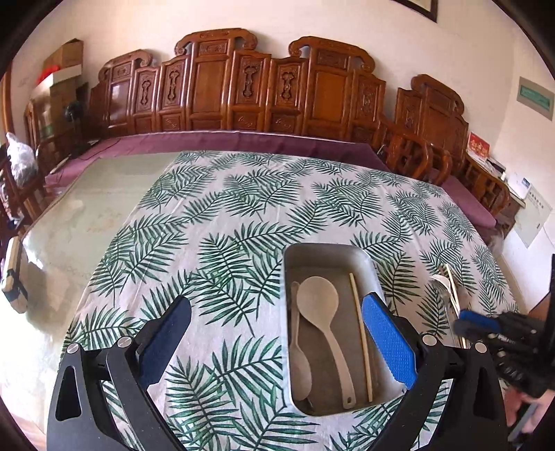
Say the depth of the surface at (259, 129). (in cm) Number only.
113.3

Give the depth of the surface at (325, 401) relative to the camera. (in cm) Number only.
17.9

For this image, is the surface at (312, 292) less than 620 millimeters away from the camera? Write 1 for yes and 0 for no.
1

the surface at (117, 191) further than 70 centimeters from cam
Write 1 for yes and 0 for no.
0

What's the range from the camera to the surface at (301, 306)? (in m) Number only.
0.251

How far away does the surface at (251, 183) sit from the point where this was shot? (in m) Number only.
0.477

